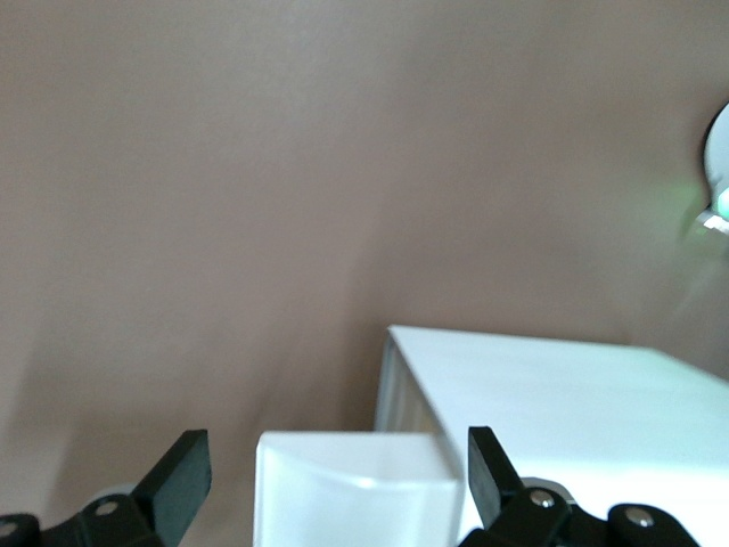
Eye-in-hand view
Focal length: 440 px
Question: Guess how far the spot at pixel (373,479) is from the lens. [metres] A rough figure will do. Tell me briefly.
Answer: The depth of the spot at pixel (373,479) is 0.29 metres.

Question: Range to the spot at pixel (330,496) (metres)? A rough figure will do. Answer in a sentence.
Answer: The spot at pixel (330,496) appears at a camera distance of 0.30 metres.

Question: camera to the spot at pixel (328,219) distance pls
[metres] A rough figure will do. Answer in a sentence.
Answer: The camera sees the spot at pixel (328,219) at a depth of 0.50 metres.

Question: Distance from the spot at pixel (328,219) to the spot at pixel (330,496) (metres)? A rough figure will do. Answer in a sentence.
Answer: The distance of the spot at pixel (330,496) from the spot at pixel (328,219) is about 0.29 metres.

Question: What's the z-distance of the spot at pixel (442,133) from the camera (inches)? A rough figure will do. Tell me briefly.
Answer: The spot at pixel (442,133) sits 20 inches from the camera.

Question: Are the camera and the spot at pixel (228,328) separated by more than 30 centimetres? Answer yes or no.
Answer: Yes.

